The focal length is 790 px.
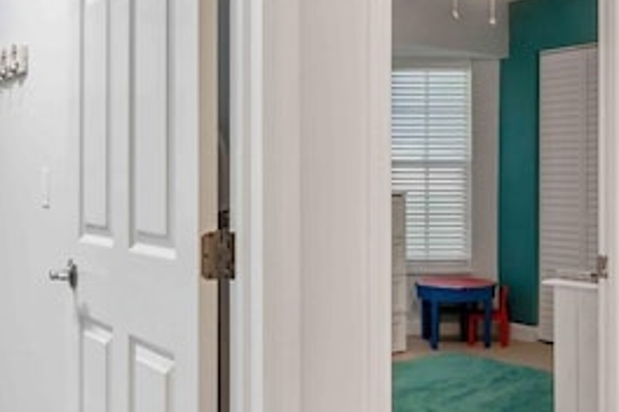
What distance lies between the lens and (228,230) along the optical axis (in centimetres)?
150

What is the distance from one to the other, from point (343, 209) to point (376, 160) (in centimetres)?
12

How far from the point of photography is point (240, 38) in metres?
1.46

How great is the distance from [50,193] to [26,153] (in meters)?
0.32

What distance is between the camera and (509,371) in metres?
4.80

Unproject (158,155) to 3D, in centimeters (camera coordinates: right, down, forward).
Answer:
(-30, -10, 165)

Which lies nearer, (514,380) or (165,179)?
(165,179)

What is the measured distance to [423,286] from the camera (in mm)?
5745

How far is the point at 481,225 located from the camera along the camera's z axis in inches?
245

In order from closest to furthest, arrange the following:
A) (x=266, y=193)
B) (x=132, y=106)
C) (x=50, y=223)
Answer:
(x=266, y=193), (x=132, y=106), (x=50, y=223)

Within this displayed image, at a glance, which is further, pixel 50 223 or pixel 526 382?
pixel 526 382

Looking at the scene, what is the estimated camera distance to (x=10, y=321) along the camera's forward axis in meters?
3.35

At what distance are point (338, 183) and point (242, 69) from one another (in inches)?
10.9

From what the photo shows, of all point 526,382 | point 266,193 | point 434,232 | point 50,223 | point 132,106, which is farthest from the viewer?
point 434,232

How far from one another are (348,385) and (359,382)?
0.03 m

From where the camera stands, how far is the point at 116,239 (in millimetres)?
1859

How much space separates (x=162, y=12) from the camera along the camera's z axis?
5.36 ft

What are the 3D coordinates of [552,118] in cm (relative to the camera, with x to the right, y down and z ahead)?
(179, -65, 561)

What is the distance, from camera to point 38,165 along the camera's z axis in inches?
117

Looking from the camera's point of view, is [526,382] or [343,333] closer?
[343,333]

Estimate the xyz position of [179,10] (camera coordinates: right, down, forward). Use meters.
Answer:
(-0.24, -0.38, 1.56)

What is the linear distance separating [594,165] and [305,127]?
4228 mm

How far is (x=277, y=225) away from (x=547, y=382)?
356cm
